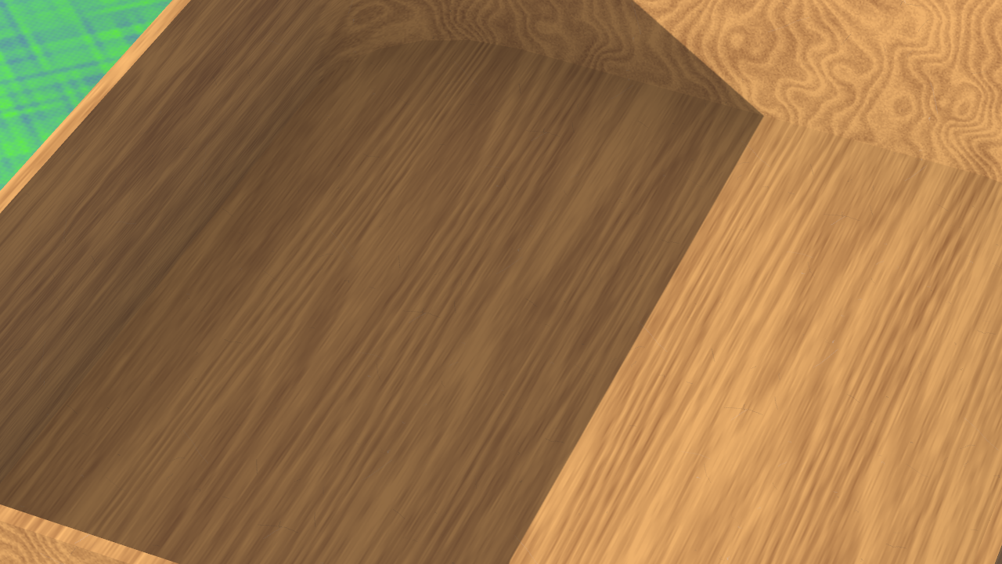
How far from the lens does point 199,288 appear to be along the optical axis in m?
0.588

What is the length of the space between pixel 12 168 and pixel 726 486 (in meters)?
0.174

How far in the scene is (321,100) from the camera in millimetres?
641

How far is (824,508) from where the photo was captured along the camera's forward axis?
0.548 meters

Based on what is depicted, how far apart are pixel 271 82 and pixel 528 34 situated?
2.73 inches

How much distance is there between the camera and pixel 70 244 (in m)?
0.541

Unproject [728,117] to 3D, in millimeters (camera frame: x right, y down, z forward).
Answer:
(50, -36, 645)

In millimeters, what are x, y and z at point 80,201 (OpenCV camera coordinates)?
(-78, -15, 539)

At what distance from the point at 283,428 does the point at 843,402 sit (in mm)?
110

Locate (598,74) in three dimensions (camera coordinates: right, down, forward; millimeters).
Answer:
(22, -47, 655)

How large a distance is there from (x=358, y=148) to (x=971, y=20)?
0.437 feet

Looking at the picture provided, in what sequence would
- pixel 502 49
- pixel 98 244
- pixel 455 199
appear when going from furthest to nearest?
pixel 502 49 → pixel 455 199 → pixel 98 244

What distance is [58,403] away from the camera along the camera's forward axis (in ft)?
1.826

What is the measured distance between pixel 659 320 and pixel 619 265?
0.019 metres

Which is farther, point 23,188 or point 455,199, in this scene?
point 455,199

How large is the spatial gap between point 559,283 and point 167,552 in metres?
0.110

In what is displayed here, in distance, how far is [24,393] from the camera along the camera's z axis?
1.771 feet

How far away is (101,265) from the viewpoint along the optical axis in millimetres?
557

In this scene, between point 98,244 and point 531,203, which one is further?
point 531,203

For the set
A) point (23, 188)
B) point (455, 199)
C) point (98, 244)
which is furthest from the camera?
point (455, 199)

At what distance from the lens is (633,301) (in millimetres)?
593

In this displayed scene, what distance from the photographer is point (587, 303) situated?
59.2 centimetres
